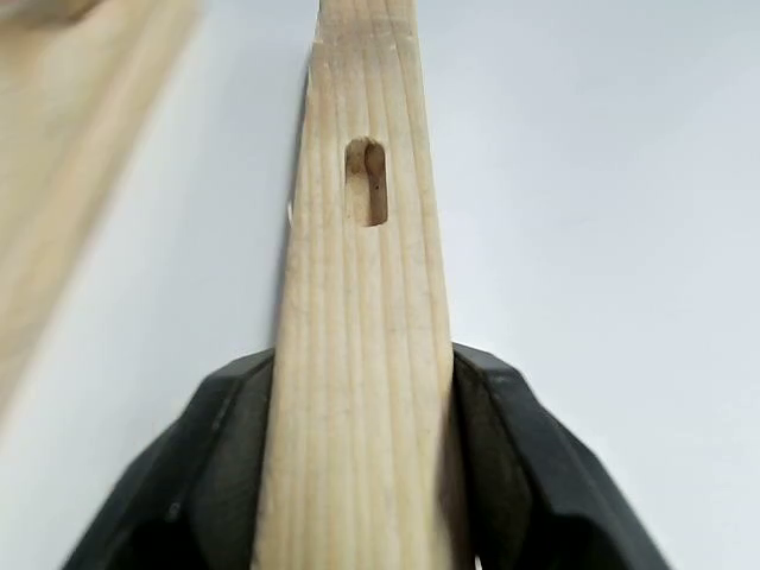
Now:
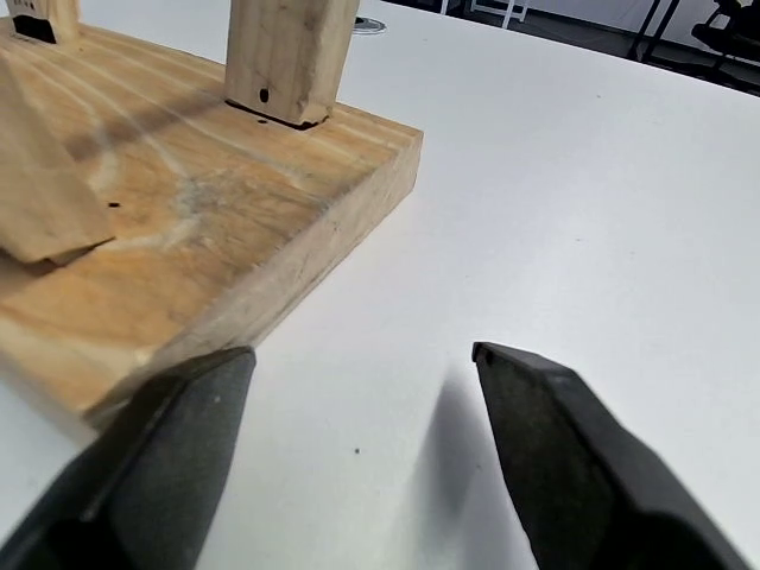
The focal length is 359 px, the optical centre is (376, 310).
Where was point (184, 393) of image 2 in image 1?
on the gripper
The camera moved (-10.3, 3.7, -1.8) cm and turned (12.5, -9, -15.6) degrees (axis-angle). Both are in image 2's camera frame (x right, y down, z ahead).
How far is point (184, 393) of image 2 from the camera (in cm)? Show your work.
Same point in image 1: it moves with the camera, so can't triangulate
Estimated depth ~ 6.6 cm
